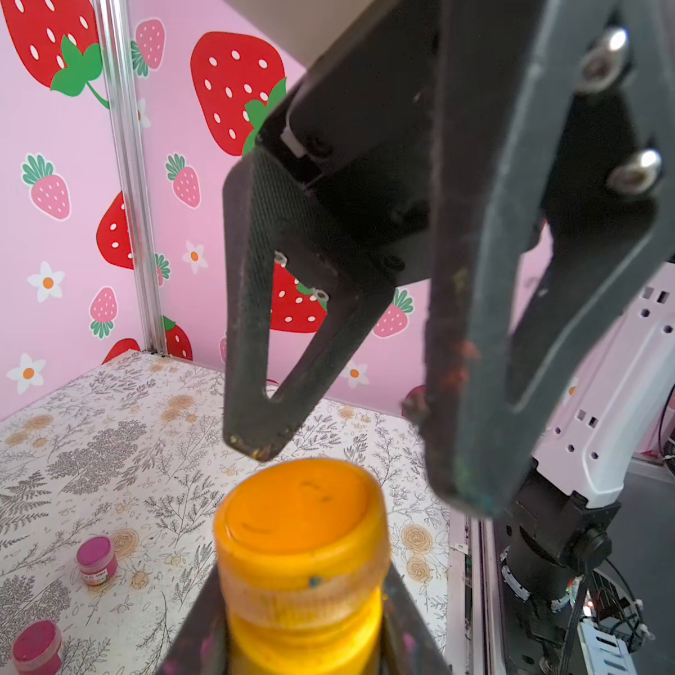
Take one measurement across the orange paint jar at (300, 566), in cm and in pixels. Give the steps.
Actual span: about 2.9 cm
Edge pixels: (219, 566), (388, 566)
Span in the image = 388 - 219 = 169 px
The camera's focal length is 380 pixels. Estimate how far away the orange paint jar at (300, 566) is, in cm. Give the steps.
Depth = focal length * actual span / span in the image = 380 * 2.9 / 169 = 6.5 cm
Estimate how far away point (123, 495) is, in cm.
49.1
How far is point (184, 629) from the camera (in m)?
0.064
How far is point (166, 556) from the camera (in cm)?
42.2
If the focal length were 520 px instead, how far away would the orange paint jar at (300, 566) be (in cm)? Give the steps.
Depth = focal length * actual span / span in the image = 520 * 2.9 / 169 = 8.9 cm
